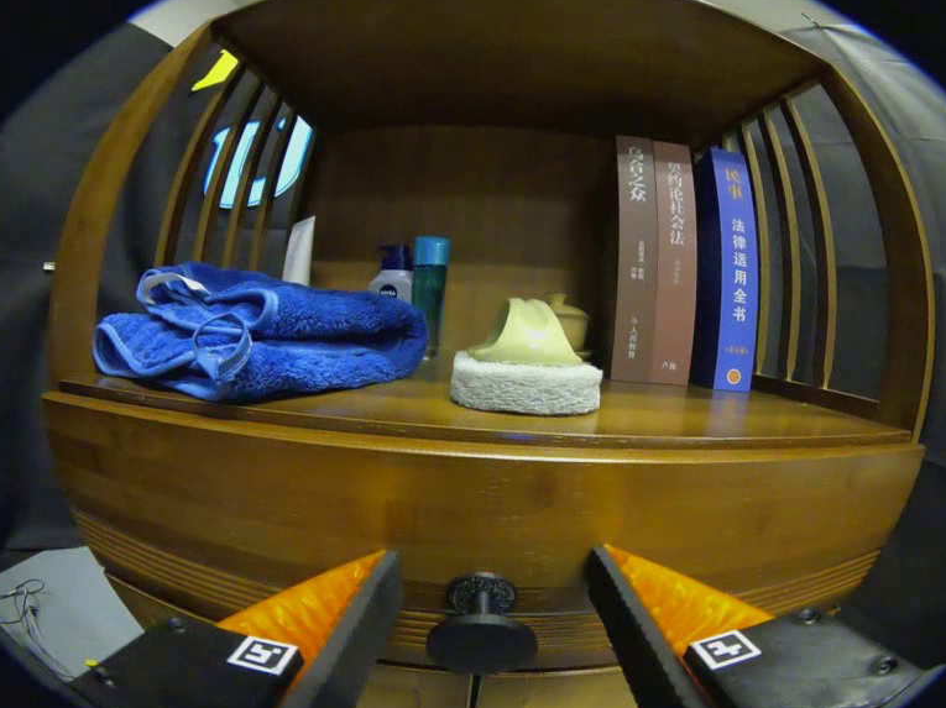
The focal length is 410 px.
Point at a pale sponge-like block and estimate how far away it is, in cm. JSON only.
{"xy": [537, 389], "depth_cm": 17.4}
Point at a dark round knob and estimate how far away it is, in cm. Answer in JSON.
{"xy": [481, 643], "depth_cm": 10.7}
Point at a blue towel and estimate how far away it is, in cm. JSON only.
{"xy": [245, 337], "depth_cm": 13.0}
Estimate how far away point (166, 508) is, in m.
0.133
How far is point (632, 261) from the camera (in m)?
0.315
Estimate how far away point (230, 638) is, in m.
0.061
